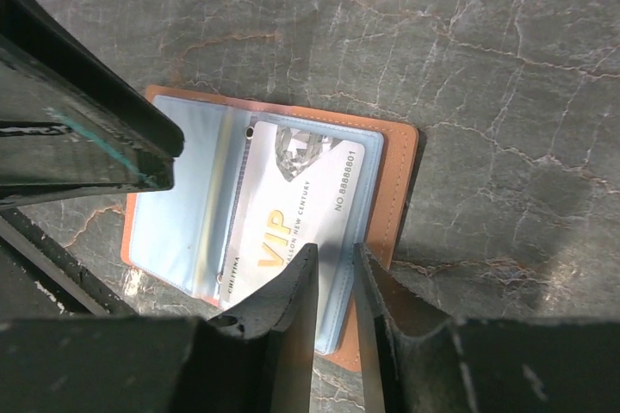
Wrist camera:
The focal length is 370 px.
**Using pixel coordinates with the origin at the top-left corner, does the white card at pixel (304, 163) have a larger x value than the wallet?**
no

**If the white card at pixel (304, 163) stays put and the wallet is nudged sideways toward it, is the wallet nudged left or right?**
left

